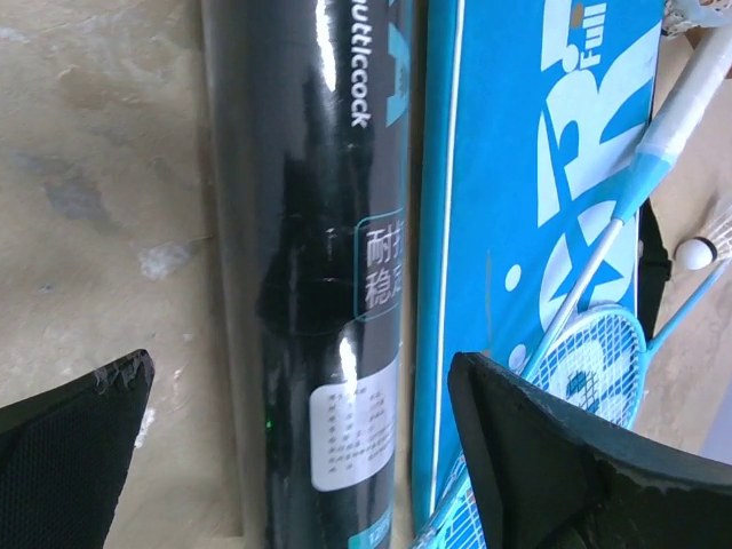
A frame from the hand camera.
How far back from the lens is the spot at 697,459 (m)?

about 0.083 m

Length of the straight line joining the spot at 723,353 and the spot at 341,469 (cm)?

about 65.0 cm

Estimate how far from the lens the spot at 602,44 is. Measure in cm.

about 27.0 cm

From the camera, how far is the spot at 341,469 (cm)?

about 17.3 cm

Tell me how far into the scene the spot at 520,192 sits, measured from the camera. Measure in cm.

about 27.0 cm

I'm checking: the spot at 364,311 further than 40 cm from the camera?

no

